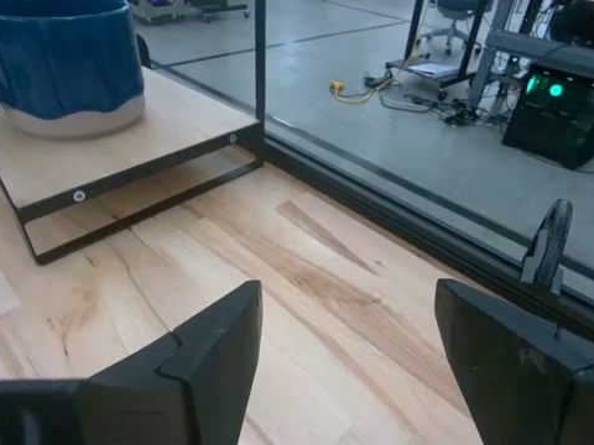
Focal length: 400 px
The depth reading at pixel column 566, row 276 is 61.9 inches.
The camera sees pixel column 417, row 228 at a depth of 11.7 inches.
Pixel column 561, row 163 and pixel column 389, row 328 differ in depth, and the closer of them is pixel column 389, row 328.
